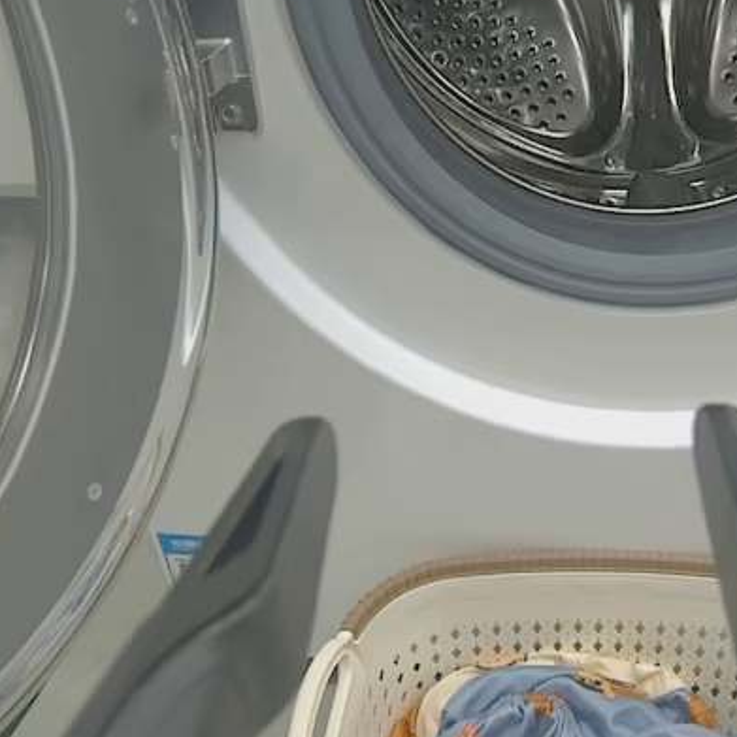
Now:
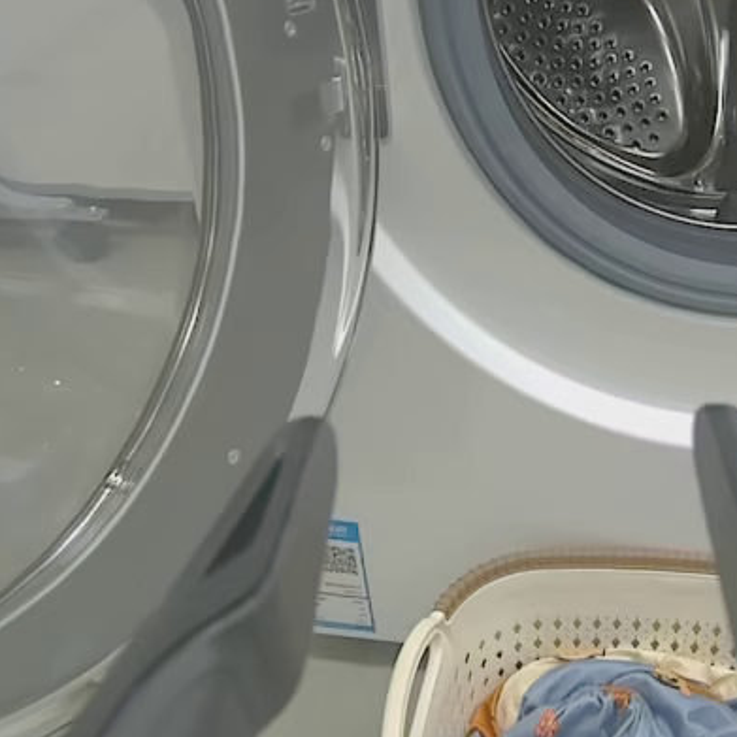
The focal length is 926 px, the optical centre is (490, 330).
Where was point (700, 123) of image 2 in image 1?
[607, 101]
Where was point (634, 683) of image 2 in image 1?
[556, 688]
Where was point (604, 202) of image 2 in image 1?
[499, 190]
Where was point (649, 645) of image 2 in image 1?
[571, 647]
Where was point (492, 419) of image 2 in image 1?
[395, 425]
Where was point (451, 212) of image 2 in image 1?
[336, 208]
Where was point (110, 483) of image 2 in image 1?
out of view
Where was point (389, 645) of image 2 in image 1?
[306, 661]
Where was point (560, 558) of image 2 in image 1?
[475, 565]
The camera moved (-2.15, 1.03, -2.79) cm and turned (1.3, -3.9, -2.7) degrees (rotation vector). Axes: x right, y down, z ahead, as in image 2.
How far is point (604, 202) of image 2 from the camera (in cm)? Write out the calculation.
Match in image 1: (499, 190)
Lens distortion: small
Without the rotation = (499, 190) rotated by (-1.3, 3.9, 2.7) degrees = (568, 213)
Parallax in x = 568 − 604 = -36 px
Pixels from centre = 568 − 490 = 78 px
Depth = (focal length × move right − pixels from centre × move ahead) ÷ parallax = (926 × (-2.15) − 78 × (-2.79)) ÷ (-36) = (-1990.9 − (-217.62)) ÷ (-36) = -1773.28 ÷ (-36) = 49.3 cm
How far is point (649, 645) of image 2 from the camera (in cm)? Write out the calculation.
Match in image 1: (571, 647)
Lens distortion: small
Without the rotation = (571, 647) rotated by (-1.3, 3.9, 2.7) degrees = (620, 678)
Parallax in y = 678 − 645 = 33 px
Pixels from centre = 678 − 330 = 348 px
Depth = (focal length × move down − pixels from centre × move ahead) ÷ parallax = (926 × 1.03 − 348 × (-2.79)) ÷ 33 = (953.78 − (-970.92)) ÷ 33 = 1924.7 ÷ 33 = 58.3 cm
